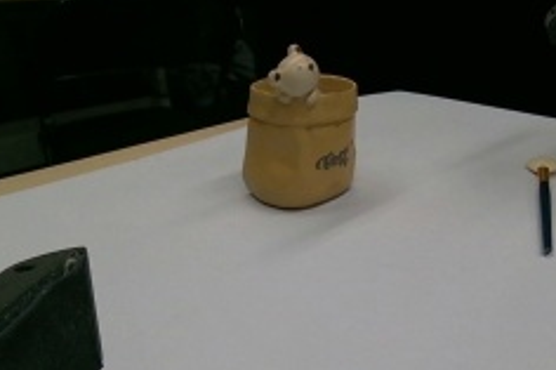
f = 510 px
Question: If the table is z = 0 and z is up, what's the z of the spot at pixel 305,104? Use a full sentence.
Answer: The spot at pixel 305,104 is 7.4 cm above the table.

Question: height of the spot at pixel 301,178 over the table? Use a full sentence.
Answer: The spot at pixel 301,178 is 2.5 cm above the table.

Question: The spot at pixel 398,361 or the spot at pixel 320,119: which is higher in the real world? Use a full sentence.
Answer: Of the spot at pixel 398,361 and the spot at pixel 320,119, the spot at pixel 320,119 is higher.

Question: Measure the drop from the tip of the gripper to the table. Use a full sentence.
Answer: To bring its tips level with the table, the hand must descend 9.3 cm.

